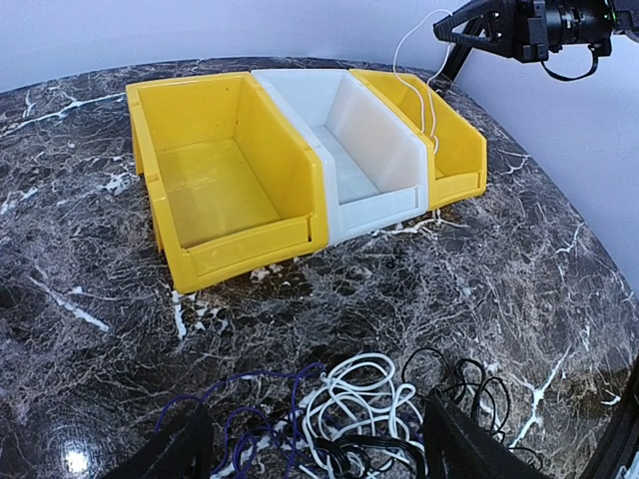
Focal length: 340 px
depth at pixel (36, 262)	21.1 centimeters.
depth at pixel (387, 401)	22.9 centimeters.
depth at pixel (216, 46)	47.5 centimeters.
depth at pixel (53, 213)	24.0 centimeters.
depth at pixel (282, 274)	27.1 centimeters.
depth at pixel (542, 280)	36.2 centimeters.
